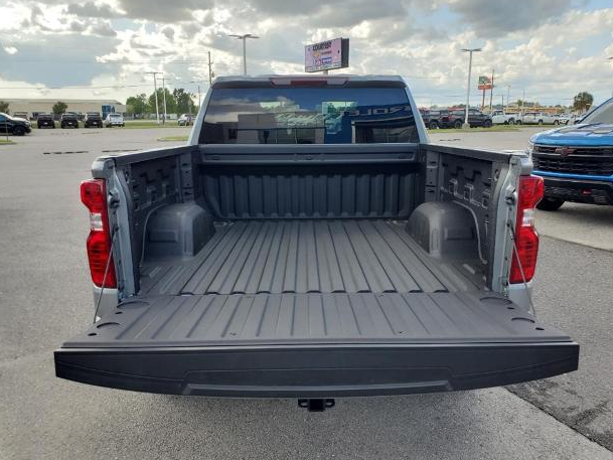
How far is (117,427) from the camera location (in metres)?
2.97

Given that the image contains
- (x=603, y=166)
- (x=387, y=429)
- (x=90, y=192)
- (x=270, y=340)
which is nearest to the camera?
(x=270, y=340)

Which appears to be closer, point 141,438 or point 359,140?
point 141,438

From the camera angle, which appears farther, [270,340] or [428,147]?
[428,147]

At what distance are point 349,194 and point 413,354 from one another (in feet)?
8.81

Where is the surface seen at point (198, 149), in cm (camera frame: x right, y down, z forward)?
(-95, -71, 427)

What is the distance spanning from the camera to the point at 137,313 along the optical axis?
2.48m

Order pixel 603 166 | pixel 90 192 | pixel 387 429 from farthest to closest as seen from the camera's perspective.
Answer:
pixel 603 166, pixel 387 429, pixel 90 192

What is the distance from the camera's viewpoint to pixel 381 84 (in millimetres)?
4386

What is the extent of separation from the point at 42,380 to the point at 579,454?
139 inches

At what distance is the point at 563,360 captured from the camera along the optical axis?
6.94 feet

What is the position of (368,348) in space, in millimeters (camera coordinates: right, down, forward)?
(265, 505, 2059)

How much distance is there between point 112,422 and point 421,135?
3.36 metres

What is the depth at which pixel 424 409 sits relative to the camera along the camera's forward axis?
315cm

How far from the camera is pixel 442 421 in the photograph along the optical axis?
119 inches

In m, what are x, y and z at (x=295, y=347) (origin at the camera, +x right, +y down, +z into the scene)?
(-0.05, 0.50, 2.05)

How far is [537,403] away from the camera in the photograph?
3.19 meters

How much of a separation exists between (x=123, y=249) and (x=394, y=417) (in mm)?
1941

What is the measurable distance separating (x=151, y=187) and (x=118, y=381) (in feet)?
5.21

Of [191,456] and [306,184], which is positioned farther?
[306,184]

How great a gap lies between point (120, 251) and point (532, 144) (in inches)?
327

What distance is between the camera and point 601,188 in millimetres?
7590

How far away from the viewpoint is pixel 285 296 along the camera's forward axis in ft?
9.06
